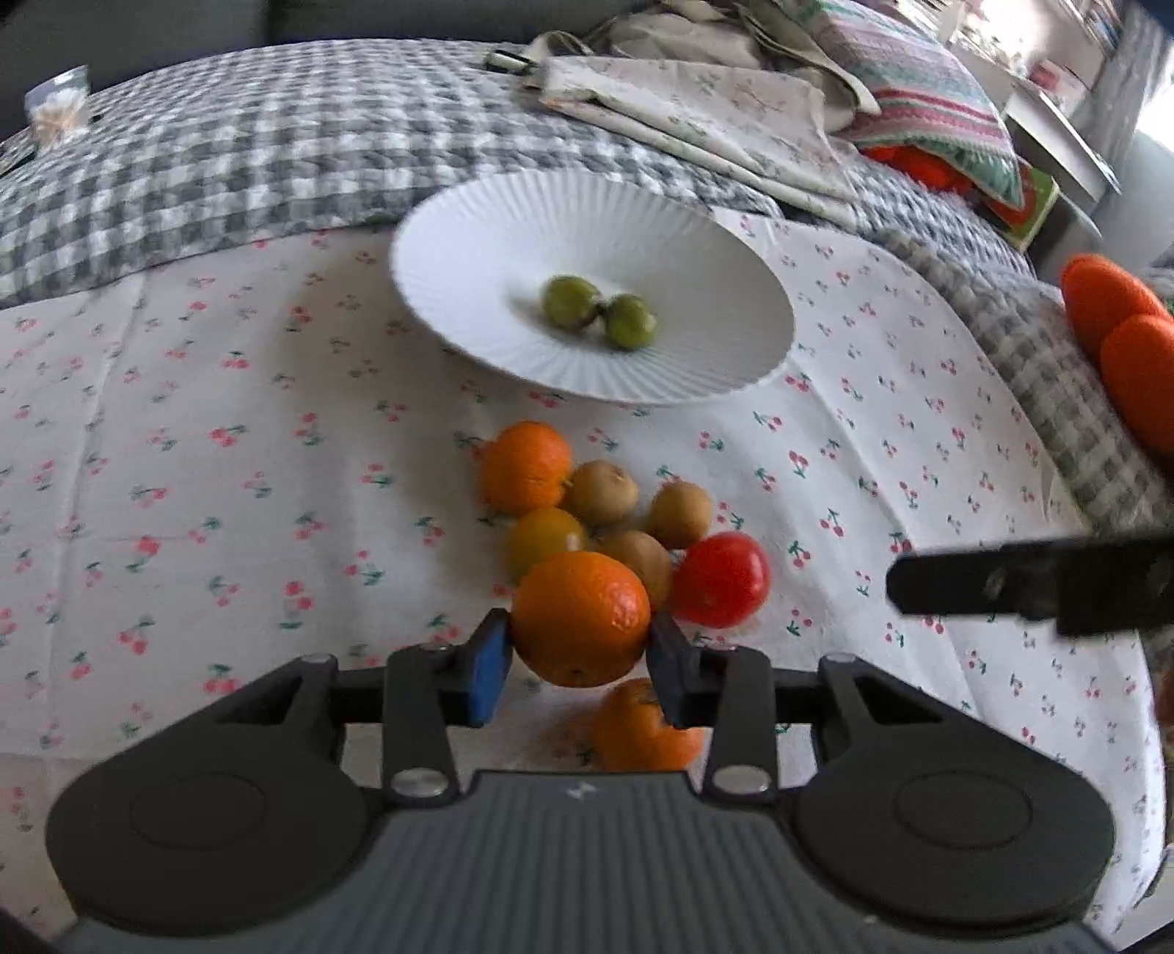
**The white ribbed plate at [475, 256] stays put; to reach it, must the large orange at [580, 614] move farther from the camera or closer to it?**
farther

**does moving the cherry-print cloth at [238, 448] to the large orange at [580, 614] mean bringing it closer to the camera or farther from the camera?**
closer

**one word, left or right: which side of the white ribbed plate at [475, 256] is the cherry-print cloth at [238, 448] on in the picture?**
left

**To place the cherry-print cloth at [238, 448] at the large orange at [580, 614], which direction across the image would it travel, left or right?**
right

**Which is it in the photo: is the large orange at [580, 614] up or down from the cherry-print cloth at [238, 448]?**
down

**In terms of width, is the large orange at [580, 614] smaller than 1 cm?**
no

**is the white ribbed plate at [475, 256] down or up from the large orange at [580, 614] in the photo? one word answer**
up

